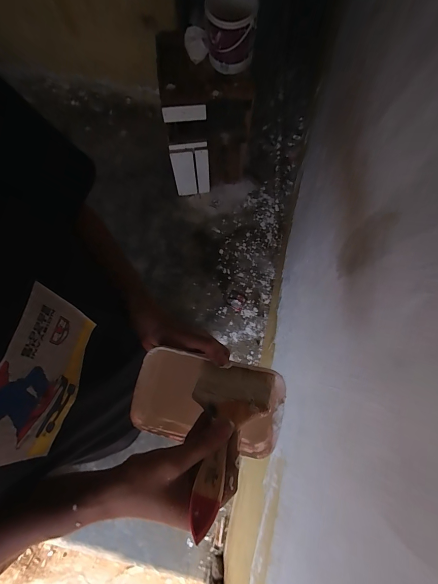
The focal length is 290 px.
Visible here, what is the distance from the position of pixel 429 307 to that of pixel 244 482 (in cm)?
115.2

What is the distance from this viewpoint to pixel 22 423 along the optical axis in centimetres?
24.5

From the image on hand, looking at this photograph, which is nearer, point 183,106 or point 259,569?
point 259,569

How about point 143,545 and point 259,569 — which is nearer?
point 259,569

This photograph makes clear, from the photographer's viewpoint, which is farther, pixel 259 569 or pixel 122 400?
pixel 259 569

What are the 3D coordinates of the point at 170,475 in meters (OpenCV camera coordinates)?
(-0.046, 0.174, 0.274)

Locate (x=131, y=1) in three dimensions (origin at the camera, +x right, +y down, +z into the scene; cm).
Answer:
(-35.8, -118.3, 118.2)

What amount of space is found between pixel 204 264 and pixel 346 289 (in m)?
1.011

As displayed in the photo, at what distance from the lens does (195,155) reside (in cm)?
133.2

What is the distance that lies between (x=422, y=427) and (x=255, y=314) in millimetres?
1155

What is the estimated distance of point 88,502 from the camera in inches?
10.97

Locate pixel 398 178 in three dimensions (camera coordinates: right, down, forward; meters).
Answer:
(0.299, -0.189, 0.490)

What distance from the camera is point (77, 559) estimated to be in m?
1.264

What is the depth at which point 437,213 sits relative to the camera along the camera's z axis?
36.0 centimetres

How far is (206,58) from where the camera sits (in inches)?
43.36

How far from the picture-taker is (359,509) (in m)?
0.406

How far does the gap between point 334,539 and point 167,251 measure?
4.348 feet

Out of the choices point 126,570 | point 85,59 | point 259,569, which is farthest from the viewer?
point 85,59

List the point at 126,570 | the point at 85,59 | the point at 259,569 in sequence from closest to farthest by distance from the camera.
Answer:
1. the point at 259,569
2. the point at 126,570
3. the point at 85,59

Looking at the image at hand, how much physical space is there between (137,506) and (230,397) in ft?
0.456

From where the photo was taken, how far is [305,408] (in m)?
0.685

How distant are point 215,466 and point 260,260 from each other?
1307 mm

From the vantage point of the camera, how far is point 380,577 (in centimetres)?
32.6
